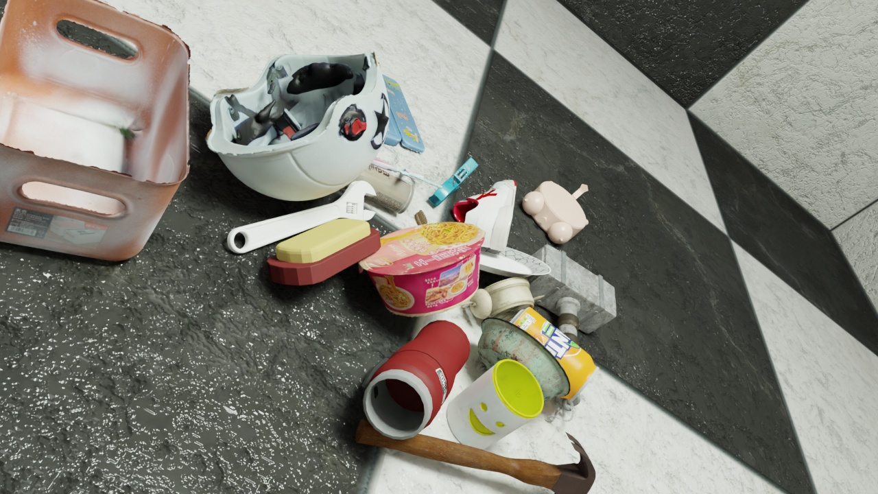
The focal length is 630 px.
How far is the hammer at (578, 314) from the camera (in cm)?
106.8
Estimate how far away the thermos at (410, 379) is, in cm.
77.8
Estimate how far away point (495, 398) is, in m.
0.789
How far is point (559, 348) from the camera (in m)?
0.912
